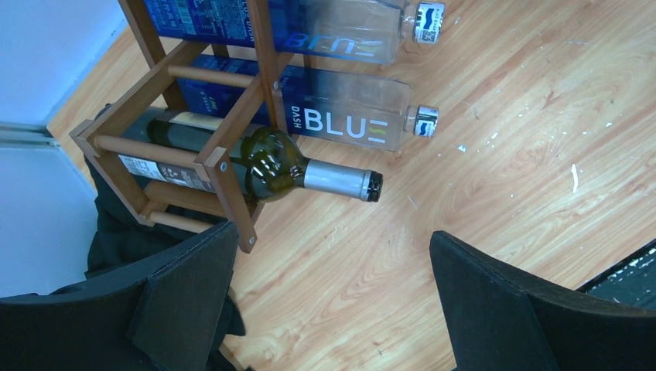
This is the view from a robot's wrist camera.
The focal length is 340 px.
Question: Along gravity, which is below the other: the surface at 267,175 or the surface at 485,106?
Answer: the surface at 485,106

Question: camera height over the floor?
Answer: around 456mm

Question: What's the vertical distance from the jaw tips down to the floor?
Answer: around 312mm

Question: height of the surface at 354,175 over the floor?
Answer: around 165mm

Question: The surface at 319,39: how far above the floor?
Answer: around 149mm

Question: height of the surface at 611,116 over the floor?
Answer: around 0mm

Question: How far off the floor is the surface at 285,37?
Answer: around 148mm

